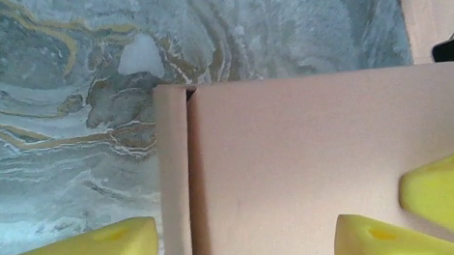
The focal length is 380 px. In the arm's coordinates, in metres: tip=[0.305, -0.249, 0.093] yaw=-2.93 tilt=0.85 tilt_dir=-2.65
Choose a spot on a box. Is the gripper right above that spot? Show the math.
Box: at (266, 158)
Going straight down, the gripper lands at: (92, 152)
Offset right in the image ≈ 0.038 m
Offset up in the image ≈ 0.001 m
Image right, in the arm's axes = (cos(yaw), sin(yaw)) = (cos(-2.93), sin(-2.93)) = (-0.978, -0.210)
Image up, in the arm's axes = (-sin(yaw), cos(yaw)) = (0.210, -0.978)
Move = offset right × image right + offset up × image up = 0.038 × (-0.978, -0.210) + 0.001 × (0.210, -0.978) = (-0.037, -0.009) m
Goal = tip + move = (0.305, -0.249) + (-0.037, -0.009) = (0.268, -0.258) m
Length of the move = √((-0.037)² + (-0.009)²) = 0.038 m
Lined up (within 0.02 m)? 0.038 ≥ 0.02, so no
